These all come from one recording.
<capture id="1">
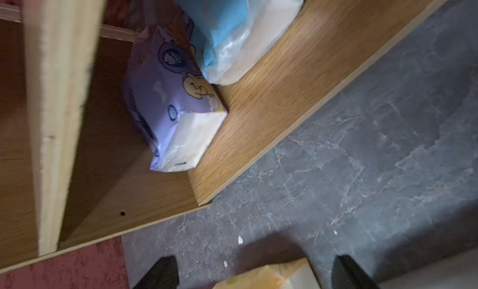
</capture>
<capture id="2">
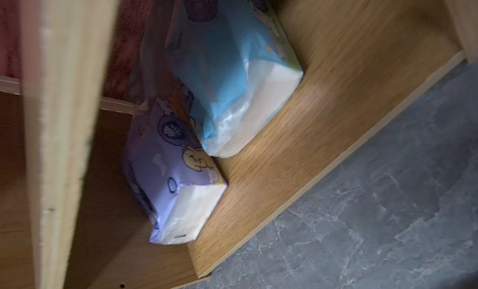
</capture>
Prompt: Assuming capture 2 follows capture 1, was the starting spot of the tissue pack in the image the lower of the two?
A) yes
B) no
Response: B

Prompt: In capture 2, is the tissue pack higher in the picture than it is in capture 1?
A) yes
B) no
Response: B

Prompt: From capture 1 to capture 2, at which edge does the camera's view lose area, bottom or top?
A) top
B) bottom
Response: B

